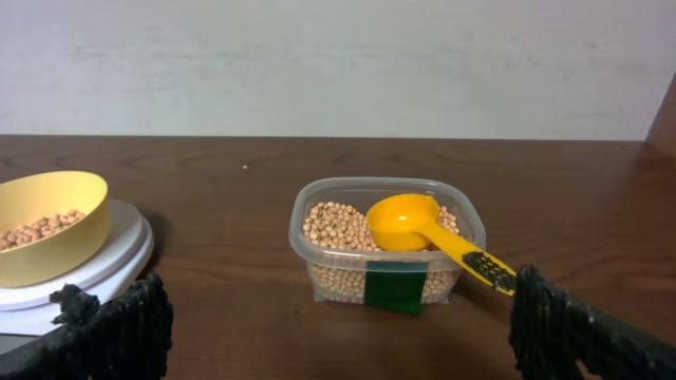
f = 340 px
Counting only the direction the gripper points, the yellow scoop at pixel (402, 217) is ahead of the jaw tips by 18.6 centimeters.
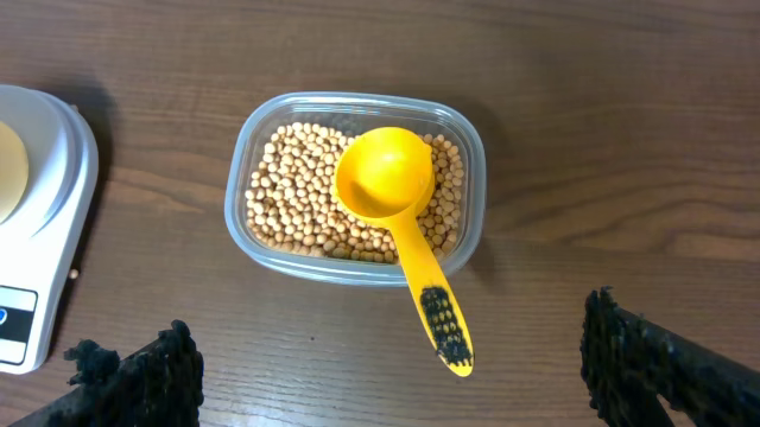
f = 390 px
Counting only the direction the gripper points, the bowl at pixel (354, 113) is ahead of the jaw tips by 19.2 centimeters.
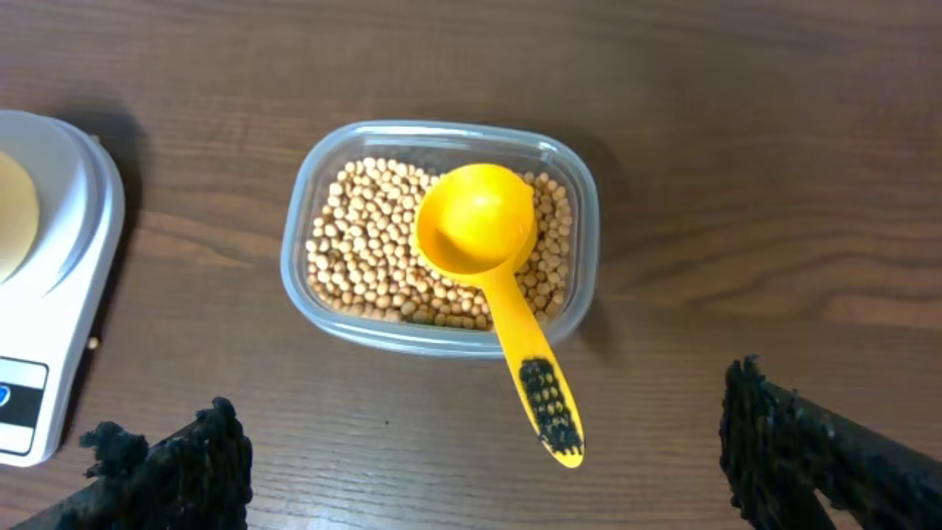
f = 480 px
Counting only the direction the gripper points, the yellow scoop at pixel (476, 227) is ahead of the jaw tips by 18.0 centimeters.
